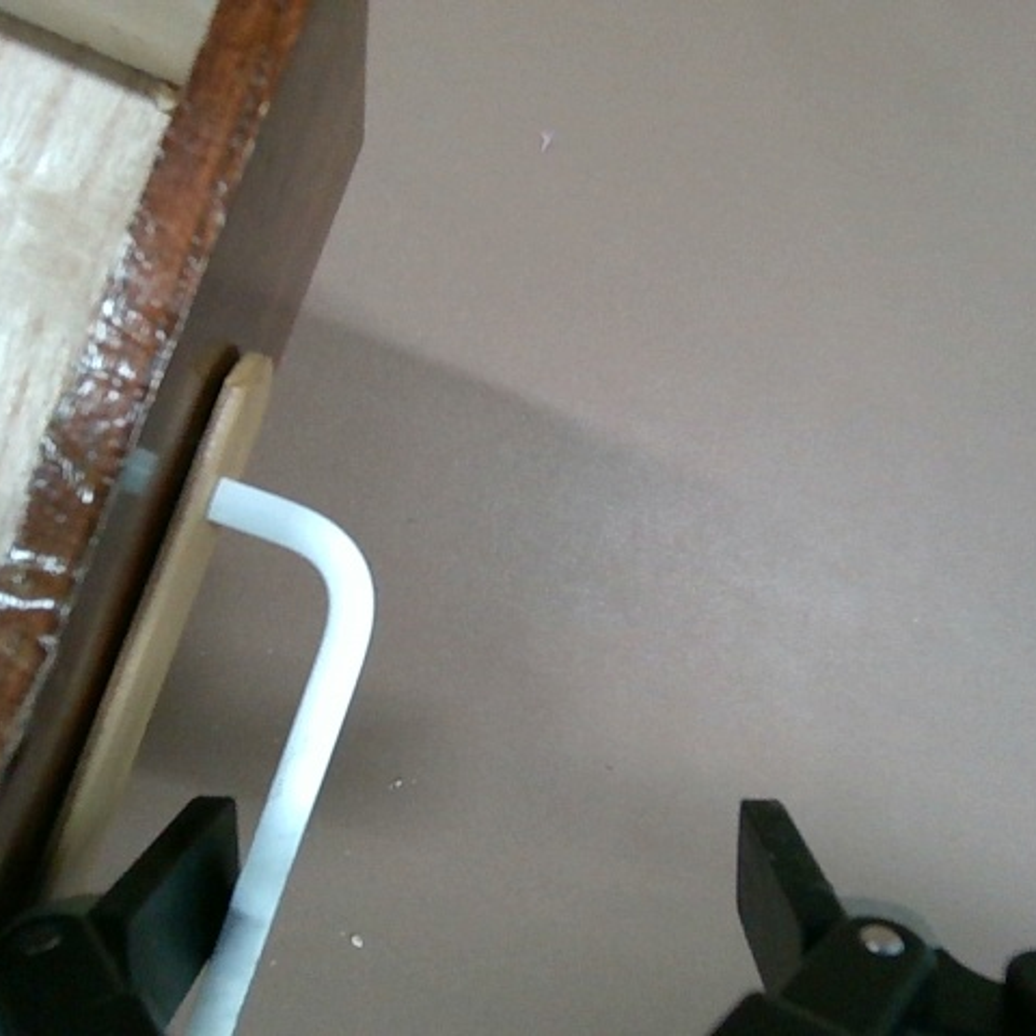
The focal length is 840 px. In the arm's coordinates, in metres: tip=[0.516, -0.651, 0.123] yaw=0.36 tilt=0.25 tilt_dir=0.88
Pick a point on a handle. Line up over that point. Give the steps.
Handle: pixel (311, 715)
Where the gripper would land: (434, 722)
Error right in the image ≈ -0.033 m
Error up in the image ≈ 0.032 m
Image right, in the arm's axes = (cos(yaw), sin(yaw)) = (cos(0.36), sin(0.36)) = (0.936, 0.352)
Image up, in the arm's axes = (-sin(yaw), cos(yaw)) = (-0.352, 0.936)
Move = error right × image right + error up × image up = -0.033 × (0.936, 0.352) + 0.032 × (-0.352, 0.936) = (-0.042, 0.018) m
Target = tip + move = (0.516, -0.651) + (-0.042, 0.018) = (0.474, -0.633) m
Distance to move = √((-0.042)² + 0.018²) = 0.046 m
Lined up already (within 0.02 m)? 0.046 ≥ 0.02, so no
